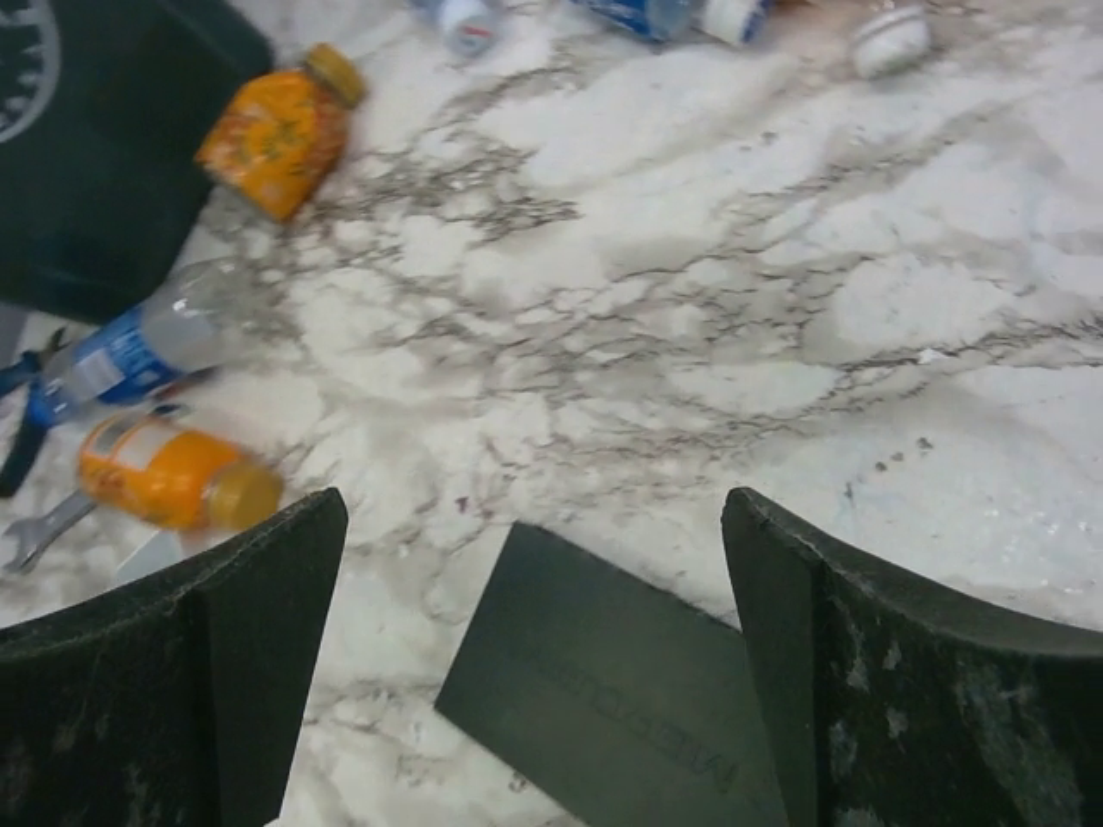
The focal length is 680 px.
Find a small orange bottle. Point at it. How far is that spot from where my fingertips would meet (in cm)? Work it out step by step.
Where the fingertips would meet: at (530, 507), depth ≈ 14.9 cm
Small orange bottle: at (278, 138), depth ≈ 42.9 cm
Ahead = object depth - fingertip depth = 42.9 - 14.9 = 28.0 cm
Right of the fingertips ≈ -17.3 cm
Down from the fingertips ≈ -19.9 cm
Straight-line distance = √(ahead² + right² + down²) = √(28.0² + (-17.3)² + (-19.9)²) = 38.5 cm
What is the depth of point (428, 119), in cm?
43.9
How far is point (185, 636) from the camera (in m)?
0.09
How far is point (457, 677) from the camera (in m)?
0.32
